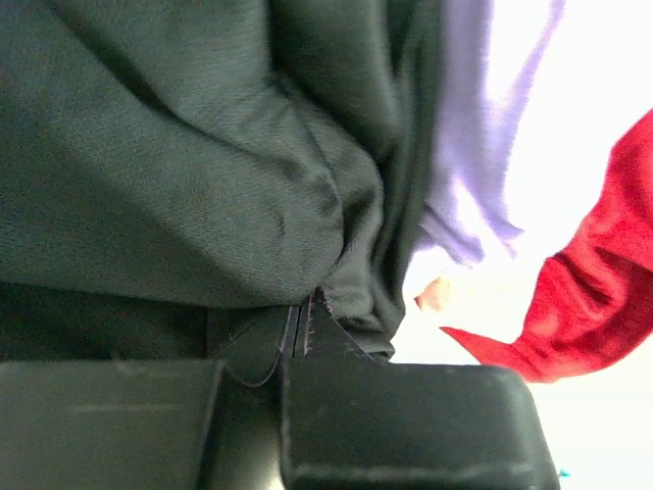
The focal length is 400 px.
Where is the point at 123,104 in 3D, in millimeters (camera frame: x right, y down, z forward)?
(-45, -33, 92)

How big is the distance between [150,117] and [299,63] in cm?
4.1

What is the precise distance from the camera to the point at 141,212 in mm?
98

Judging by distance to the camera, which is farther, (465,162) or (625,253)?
(625,253)

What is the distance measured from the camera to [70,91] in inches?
3.44

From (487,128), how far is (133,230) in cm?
10.0

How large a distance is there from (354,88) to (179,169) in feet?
0.17

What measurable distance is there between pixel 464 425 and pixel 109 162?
0.09 meters

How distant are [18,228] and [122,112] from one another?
0.04 metres

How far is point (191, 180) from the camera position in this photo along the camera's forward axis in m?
0.10

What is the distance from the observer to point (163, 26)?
87mm

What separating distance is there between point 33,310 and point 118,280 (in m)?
0.03

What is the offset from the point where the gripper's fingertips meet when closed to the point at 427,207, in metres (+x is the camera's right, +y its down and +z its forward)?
(0.047, -0.033, 0.004)

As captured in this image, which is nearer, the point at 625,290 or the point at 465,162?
the point at 465,162

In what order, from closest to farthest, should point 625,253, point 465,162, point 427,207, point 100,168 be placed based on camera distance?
1. point 100,168
2. point 465,162
3. point 427,207
4. point 625,253

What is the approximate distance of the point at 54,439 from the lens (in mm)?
31

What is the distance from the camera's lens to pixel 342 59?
0.10 metres

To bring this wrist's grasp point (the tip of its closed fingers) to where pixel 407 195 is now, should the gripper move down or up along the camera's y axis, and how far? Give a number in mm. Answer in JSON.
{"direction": "up", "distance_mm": 36}

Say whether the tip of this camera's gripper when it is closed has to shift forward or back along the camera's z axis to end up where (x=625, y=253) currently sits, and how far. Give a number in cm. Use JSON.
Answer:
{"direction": "forward", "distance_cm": 5.0}

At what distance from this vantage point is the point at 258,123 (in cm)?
10.4

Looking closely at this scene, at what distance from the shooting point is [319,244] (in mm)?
119

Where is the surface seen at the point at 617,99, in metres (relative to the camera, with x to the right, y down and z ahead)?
(0.085, -0.042, 0.112)

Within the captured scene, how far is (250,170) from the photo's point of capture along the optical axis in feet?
0.35

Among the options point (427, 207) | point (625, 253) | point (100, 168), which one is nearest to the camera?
point (100, 168)

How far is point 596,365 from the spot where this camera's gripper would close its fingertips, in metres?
0.17

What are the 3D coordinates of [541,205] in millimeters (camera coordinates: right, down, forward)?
(70, -14, 126)

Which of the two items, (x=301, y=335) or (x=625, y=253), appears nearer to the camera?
(x=301, y=335)
